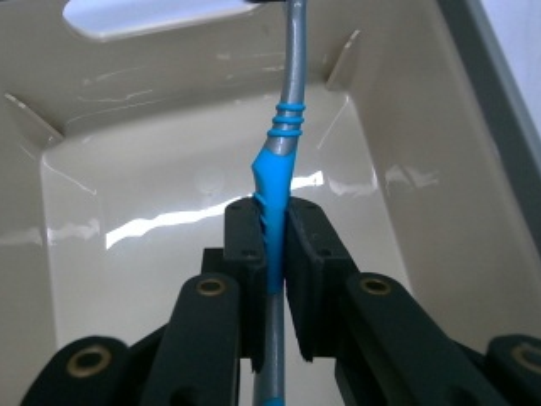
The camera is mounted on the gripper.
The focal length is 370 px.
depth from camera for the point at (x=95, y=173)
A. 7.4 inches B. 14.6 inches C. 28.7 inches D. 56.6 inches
A
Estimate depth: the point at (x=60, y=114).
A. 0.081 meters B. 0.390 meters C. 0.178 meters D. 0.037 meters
C
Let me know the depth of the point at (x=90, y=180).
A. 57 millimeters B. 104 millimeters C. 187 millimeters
C
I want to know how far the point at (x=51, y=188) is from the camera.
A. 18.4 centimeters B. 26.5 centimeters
A
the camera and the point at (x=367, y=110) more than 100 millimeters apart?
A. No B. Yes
B
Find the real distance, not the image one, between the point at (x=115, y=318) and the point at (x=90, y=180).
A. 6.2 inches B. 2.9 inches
B
